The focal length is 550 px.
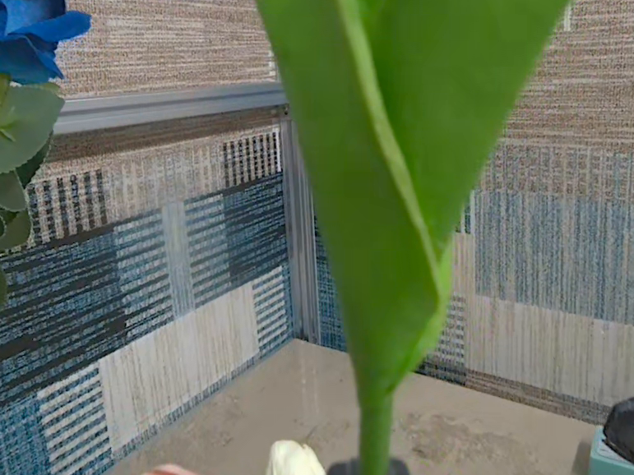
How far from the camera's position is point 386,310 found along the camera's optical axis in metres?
0.071

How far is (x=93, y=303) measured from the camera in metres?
0.671

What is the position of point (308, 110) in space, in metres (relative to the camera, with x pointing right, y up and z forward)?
(-0.001, 0.014, 0.064)

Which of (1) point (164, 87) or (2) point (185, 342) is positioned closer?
(1) point (164, 87)

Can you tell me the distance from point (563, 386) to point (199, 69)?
2.057 feet

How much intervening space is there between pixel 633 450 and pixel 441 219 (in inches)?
9.67

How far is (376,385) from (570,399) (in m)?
0.761

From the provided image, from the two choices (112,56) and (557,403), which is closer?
(112,56)

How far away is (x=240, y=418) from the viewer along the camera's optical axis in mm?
750

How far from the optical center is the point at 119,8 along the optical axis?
625 mm

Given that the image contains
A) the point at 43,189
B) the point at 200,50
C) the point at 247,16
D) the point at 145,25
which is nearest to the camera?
the point at 43,189

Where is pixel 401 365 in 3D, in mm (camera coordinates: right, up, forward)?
(11, -15, 74)

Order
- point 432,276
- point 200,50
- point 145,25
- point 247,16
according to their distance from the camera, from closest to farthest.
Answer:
point 432,276
point 145,25
point 200,50
point 247,16

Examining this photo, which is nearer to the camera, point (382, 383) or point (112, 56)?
point (382, 383)

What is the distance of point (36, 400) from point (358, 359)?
648 millimetres

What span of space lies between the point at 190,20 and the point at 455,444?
0.584 m

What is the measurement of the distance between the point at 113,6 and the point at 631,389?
0.756 meters

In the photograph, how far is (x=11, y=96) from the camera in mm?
240

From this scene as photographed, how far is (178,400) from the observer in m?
0.787

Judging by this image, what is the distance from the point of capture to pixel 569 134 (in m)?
0.640

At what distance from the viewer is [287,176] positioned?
0.901 meters

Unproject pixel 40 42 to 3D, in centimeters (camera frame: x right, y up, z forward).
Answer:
(-11.7, 7.9, 24.0)

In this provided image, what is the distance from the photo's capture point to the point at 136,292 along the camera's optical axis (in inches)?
28.09
